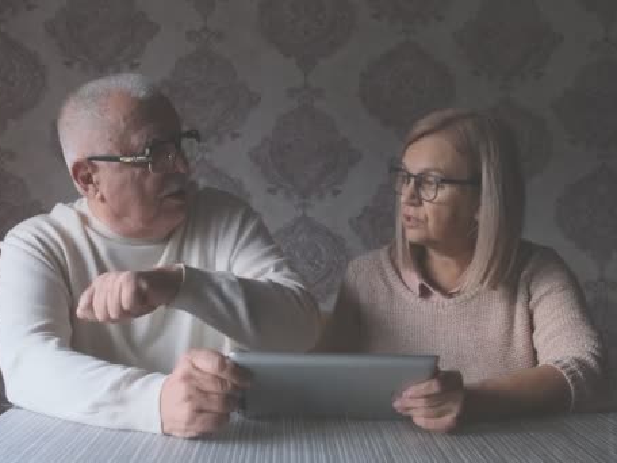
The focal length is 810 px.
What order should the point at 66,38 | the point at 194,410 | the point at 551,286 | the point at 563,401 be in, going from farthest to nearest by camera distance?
1. the point at 66,38
2. the point at 551,286
3. the point at 563,401
4. the point at 194,410

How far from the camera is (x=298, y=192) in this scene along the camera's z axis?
2211mm

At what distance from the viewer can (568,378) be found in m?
1.19

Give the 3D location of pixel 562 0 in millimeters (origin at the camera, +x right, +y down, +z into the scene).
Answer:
(701, -637, 2238)

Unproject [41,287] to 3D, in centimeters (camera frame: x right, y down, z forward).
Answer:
(-40, 8, 120)

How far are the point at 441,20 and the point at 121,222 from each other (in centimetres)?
126

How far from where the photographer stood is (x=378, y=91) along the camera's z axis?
2226 millimetres

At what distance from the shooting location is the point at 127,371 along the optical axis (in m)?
1.03

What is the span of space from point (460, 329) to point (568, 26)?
115 cm

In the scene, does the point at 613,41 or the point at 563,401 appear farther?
the point at 613,41

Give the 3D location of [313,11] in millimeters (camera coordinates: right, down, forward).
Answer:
(13, -599, 2203)

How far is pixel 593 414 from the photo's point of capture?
108cm

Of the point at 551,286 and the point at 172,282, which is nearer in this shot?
the point at 172,282

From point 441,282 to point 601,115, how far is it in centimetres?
102

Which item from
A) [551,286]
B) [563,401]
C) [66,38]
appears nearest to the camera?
[563,401]

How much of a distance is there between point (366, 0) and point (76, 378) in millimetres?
1510

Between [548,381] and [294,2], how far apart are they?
54.5 inches

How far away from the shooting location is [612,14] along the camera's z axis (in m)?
2.24

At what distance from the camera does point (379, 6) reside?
7.26 ft

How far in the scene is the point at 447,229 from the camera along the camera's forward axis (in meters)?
1.46

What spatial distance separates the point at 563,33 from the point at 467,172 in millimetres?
1014

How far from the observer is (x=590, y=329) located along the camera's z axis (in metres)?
1.32

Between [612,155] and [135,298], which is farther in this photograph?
[612,155]
